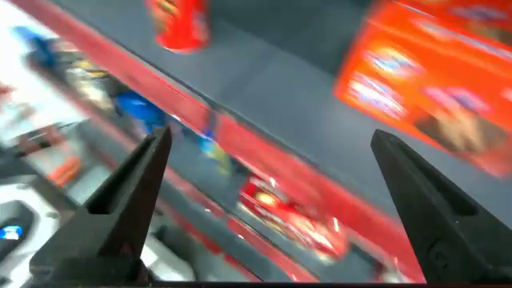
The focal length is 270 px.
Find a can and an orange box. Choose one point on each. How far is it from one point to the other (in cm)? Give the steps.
Can: pixel (178, 15), depth ≈ 29.6 cm
Orange box: pixel (426, 76), depth ≈ 24.9 cm
Difference in the image plane ≈ 26.0 cm
Depth difference = 29.6 − 24.9 = 4.7 cm
Distance = √(difference in the image plane² + depth difference²) = √(26.0² + 4.7²) = 26.4 cm
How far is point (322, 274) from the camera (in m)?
0.58
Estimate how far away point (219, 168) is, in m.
0.69
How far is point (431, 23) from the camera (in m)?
0.24
